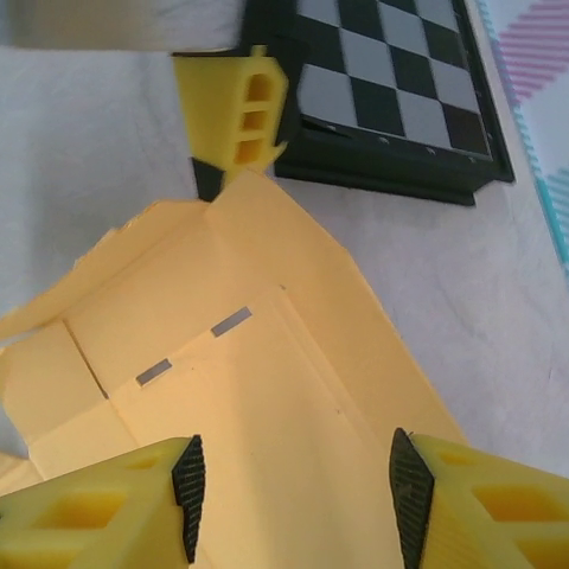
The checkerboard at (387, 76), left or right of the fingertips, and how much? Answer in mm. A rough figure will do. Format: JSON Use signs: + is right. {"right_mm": 64}
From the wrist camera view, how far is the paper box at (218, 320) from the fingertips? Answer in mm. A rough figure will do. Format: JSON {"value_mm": 110}
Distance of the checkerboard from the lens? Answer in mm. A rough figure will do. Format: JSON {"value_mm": 320}
